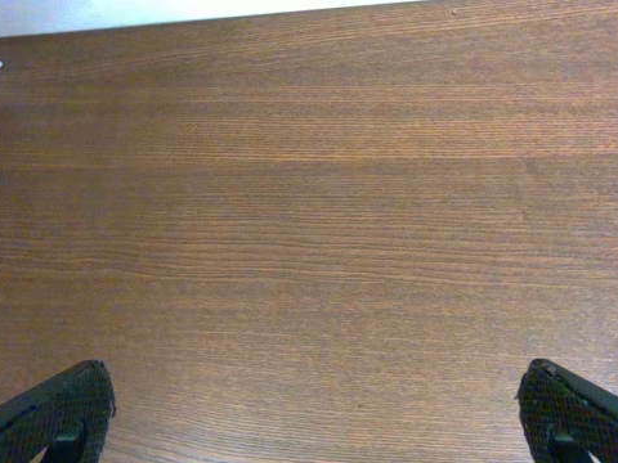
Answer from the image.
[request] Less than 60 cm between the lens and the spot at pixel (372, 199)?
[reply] Yep
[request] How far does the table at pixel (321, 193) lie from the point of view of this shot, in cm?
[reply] 36
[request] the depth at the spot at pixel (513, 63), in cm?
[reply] 35
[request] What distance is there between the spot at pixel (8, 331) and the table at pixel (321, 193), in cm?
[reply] 32
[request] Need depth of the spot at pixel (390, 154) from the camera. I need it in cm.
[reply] 35
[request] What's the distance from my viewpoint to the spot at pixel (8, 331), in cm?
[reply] 40
